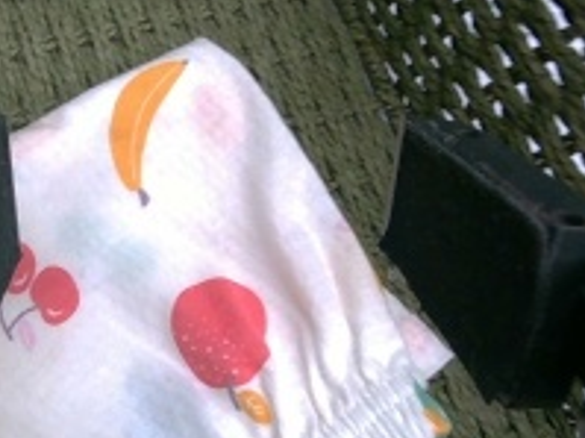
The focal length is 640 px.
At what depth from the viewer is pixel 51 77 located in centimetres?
20.5

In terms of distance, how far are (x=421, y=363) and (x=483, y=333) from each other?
10.6 centimetres

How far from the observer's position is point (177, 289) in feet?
0.586

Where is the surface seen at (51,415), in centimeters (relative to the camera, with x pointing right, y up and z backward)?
(-5.8, -4.8, -14.6)

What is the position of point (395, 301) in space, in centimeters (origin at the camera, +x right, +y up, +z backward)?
(3.0, -2.5, -20.7)

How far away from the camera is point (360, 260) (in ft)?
0.623

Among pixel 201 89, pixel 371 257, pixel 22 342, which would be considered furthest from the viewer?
pixel 371 257

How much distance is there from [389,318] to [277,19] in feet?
0.409

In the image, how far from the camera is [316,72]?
0.244 metres

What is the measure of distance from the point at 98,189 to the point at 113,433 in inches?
2.63

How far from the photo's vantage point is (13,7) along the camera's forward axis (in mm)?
209

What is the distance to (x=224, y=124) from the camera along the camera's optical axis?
19.5cm

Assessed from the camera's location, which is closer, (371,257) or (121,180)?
(121,180)

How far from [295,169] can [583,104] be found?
0.252ft

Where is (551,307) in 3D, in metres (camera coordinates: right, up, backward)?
(0.031, -0.011, -0.085)

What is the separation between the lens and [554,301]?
8.4 centimetres

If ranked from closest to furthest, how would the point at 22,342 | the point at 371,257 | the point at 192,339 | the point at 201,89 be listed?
the point at 22,342 < the point at 192,339 < the point at 201,89 < the point at 371,257

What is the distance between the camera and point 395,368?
179mm

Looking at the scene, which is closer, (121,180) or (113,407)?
(113,407)

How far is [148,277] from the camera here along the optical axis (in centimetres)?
17.7

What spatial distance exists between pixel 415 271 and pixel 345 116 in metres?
0.141

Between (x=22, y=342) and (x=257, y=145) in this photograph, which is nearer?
(x=22, y=342)
